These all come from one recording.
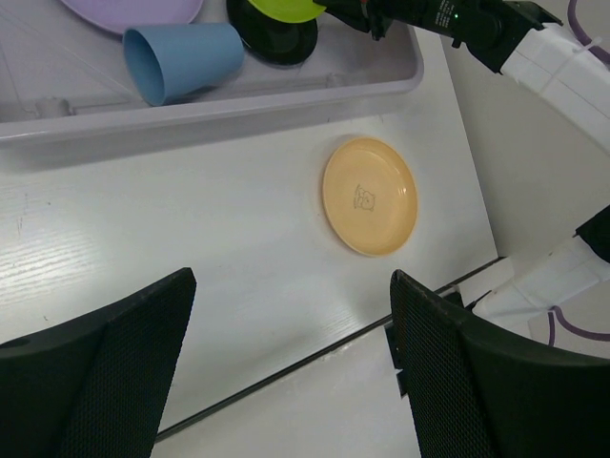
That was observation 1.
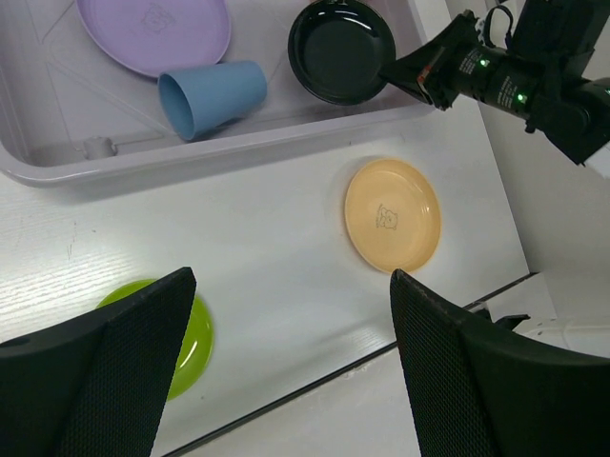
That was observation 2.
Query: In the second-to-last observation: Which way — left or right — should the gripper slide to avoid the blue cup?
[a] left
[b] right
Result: b
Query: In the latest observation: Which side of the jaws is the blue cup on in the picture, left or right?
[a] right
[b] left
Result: b
